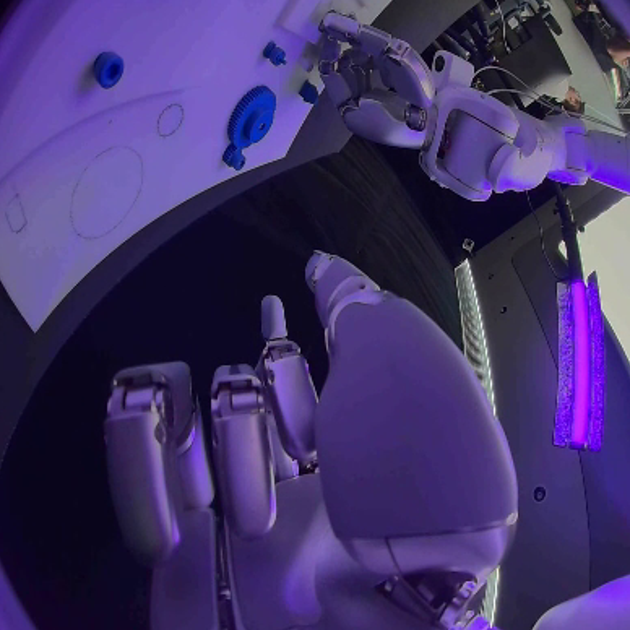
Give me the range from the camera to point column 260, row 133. 0.223 m
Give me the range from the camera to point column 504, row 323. 1.421 m
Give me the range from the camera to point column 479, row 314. 1.735 m
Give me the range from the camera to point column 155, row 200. 0.178 m
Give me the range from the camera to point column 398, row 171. 2.220 m
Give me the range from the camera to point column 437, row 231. 2.323 m
